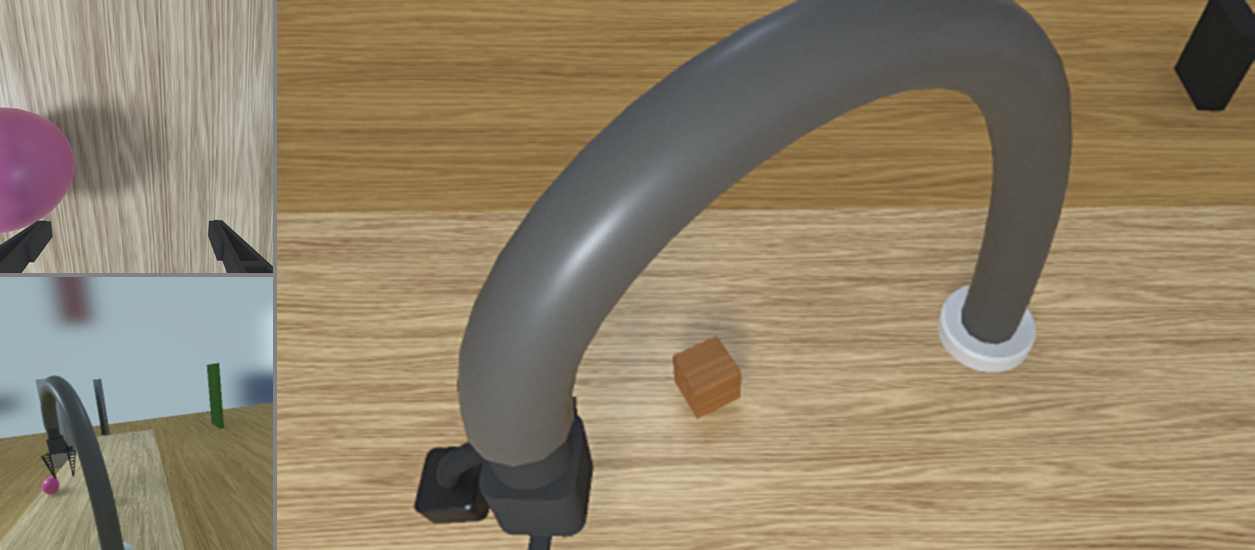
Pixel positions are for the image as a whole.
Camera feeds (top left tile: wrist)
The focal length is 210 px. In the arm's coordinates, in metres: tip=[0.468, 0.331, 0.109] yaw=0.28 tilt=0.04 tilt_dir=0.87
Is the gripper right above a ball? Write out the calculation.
Ball: at (17, 169)
Where the gripper would land: (138, 173)
Gap right in the picture ≈ -0.049 m
Gap up in the picture ≈ 0.024 m
Picture right, in the arm's axes = (cos(yaw), sin(yaw)) = (cos(0.28), sin(0.28)) = (0.961, 0.276)
Picture up, in the arm's axes = (-sin(yaw), cos(yaw)) = (-0.276, 0.961)
Move = gap right × picture right + gap up × picture up = -0.049 × (0.961, 0.276) + 0.024 × (-0.276, 0.961) = (-0.054, 0.010) m
Target = tip + move = (0.468, 0.331) + (-0.054, 0.010) = (0.414, 0.341) m
Length of the move = √((-0.054)² + 0.010²) = 0.055 m
Lined up (within 0.02 m)? 0.055 ≥ 0.02, so no
